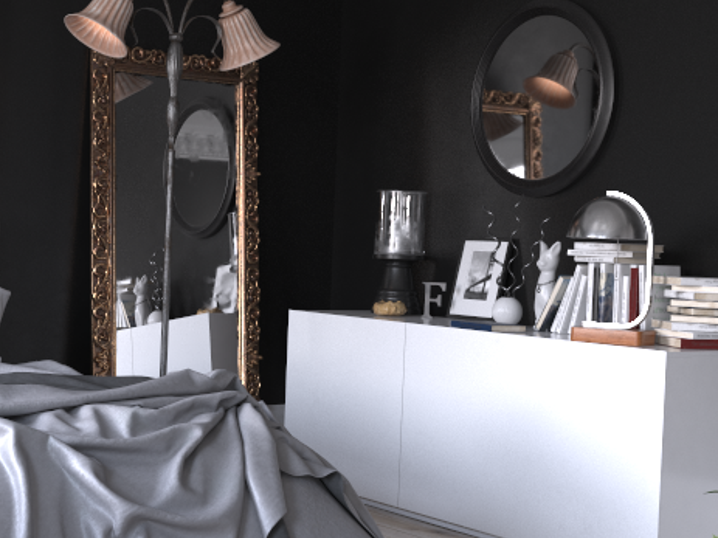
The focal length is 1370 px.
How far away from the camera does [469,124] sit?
691 centimetres

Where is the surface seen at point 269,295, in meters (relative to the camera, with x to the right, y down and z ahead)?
(-0.50, 0.14, 7.54)

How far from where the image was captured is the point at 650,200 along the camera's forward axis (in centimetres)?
600

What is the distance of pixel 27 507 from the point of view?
3.69m

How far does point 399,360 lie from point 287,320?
1.47 metres

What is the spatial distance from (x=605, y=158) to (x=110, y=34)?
2.29 metres

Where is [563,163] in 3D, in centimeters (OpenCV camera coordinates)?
(93, -48, 636)

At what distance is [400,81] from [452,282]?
1152mm

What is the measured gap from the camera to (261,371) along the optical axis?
24.7 ft

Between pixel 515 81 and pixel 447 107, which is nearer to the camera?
pixel 515 81

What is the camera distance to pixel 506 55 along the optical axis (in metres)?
6.67

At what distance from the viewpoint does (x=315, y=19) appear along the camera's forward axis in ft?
25.1

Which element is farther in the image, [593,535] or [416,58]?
[416,58]

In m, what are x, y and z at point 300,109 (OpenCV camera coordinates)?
(-0.33, -0.88, 7.61)

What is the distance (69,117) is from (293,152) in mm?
1375

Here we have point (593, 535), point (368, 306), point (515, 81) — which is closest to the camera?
point (593, 535)

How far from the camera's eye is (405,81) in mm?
7312

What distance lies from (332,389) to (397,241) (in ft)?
2.74

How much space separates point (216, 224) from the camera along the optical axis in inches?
283

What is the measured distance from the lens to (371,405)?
253 inches

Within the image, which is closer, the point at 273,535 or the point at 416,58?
the point at 273,535

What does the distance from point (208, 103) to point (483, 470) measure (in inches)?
101

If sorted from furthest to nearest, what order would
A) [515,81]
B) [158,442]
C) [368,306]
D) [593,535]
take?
[368,306] → [515,81] → [593,535] → [158,442]
